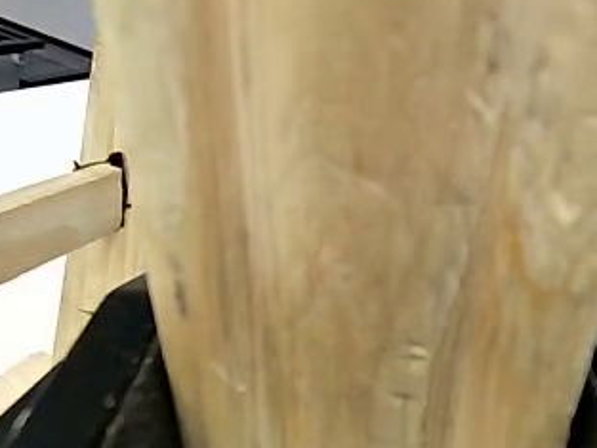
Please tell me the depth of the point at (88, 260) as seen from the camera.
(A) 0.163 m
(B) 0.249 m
(B)
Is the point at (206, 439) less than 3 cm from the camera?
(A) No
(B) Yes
(A)
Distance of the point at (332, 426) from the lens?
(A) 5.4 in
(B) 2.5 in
(B)
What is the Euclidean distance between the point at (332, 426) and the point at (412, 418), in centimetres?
0.9 cm
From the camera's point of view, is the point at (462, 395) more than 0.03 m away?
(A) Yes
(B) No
(A)
